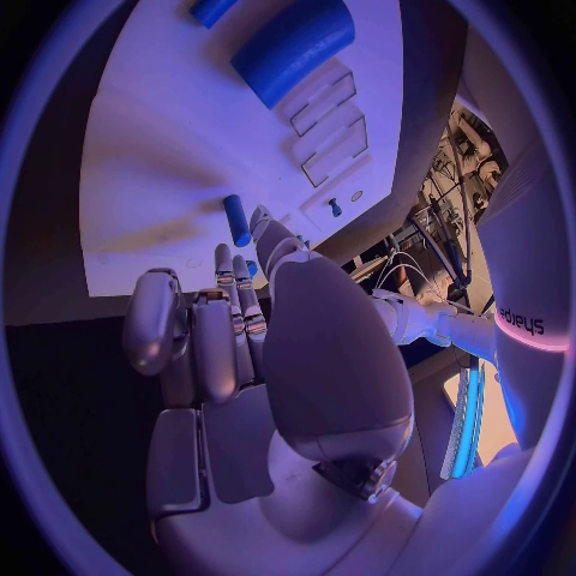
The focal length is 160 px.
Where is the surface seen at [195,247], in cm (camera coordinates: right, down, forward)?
(-11.2, -4.1, 18.5)

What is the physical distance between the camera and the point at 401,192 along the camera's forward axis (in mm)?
300

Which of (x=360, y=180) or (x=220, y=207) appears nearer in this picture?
(x=220, y=207)

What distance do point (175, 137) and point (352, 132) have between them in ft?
0.461

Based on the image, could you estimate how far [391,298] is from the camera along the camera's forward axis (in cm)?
36.0

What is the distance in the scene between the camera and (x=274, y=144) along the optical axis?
119 millimetres

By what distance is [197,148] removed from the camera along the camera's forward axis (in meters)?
0.091

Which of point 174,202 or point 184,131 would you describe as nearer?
point 184,131

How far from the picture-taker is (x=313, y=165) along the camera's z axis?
131 mm

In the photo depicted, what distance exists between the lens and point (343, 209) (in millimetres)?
256

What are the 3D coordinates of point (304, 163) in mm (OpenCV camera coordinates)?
(18, -87, 125)

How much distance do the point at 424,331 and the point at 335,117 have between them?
0.522 meters

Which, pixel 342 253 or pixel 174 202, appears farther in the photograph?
pixel 342 253

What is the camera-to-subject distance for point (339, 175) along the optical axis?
0.592ft

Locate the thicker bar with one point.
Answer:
[292,46]

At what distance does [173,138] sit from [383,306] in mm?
421

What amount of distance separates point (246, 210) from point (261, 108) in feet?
0.318

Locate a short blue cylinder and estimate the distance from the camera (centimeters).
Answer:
(237,219), 12.9 centimeters

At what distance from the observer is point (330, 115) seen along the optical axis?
9.7cm
